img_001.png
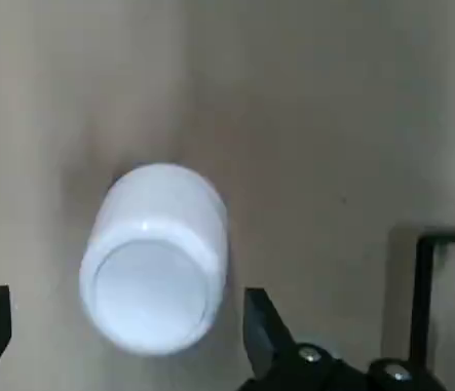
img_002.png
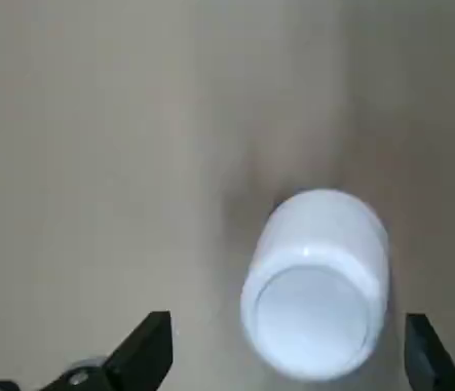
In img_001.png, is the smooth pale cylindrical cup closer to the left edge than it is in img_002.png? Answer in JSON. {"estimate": "yes"}
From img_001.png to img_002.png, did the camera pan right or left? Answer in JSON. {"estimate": "left"}
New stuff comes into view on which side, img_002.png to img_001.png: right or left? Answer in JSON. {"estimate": "right"}
